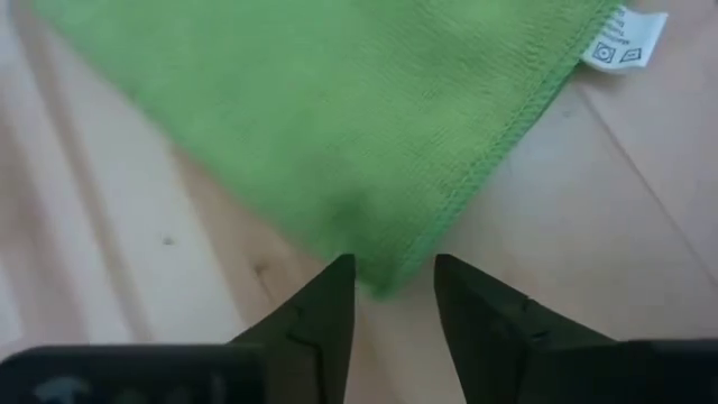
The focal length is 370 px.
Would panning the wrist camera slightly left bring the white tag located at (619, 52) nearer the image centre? no
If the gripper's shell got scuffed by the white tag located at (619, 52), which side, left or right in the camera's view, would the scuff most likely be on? right
